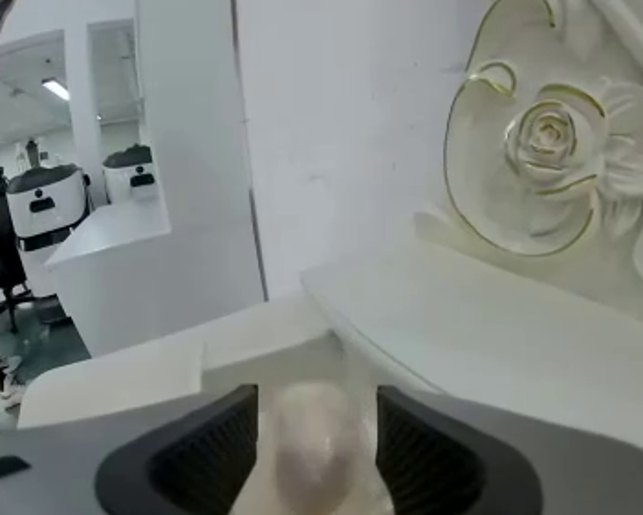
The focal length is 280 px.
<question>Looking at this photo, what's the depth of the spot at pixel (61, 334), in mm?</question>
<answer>1451 mm</answer>
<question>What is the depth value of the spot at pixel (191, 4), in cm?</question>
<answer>52.5 cm</answer>
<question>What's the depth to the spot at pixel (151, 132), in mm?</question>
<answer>593 mm</answer>
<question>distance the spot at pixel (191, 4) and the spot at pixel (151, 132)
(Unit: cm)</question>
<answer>36.5 cm</answer>
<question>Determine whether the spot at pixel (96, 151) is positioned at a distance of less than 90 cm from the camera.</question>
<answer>no</answer>
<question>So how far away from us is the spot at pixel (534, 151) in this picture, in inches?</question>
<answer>5.4 in</answer>
